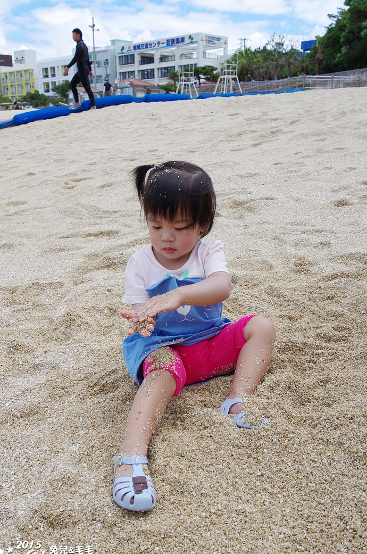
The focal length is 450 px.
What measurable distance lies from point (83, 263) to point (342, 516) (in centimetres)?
190

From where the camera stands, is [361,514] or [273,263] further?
[273,263]

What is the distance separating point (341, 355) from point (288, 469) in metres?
0.57

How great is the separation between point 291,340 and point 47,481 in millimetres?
987

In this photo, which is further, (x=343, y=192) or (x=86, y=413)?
(x=343, y=192)

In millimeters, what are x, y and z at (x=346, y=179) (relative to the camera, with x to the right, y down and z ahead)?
(1225, -736, 3439)

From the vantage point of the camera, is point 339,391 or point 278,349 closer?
point 339,391

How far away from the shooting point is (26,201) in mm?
3840

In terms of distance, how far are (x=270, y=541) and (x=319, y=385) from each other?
0.60 metres

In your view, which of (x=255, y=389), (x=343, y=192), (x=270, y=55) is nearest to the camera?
(x=255, y=389)

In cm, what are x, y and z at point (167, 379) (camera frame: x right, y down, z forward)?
(-5, 32, 140)

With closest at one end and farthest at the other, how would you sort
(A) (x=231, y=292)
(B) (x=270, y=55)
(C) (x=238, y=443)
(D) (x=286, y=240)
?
(C) (x=238, y=443)
(A) (x=231, y=292)
(D) (x=286, y=240)
(B) (x=270, y=55)

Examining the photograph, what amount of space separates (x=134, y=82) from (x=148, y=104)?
46.0 metres

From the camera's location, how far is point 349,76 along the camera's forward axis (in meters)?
20.2

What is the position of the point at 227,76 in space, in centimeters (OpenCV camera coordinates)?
(158, -724, 1641)

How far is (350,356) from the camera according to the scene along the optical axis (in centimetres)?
158

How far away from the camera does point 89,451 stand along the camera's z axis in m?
1.26

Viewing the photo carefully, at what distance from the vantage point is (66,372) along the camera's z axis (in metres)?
1.64

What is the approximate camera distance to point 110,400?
1.50 meters

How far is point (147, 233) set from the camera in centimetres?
289

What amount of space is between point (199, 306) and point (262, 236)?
4.08ft

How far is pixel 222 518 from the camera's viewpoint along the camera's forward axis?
3.36 ft

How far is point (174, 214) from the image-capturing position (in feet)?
4.82
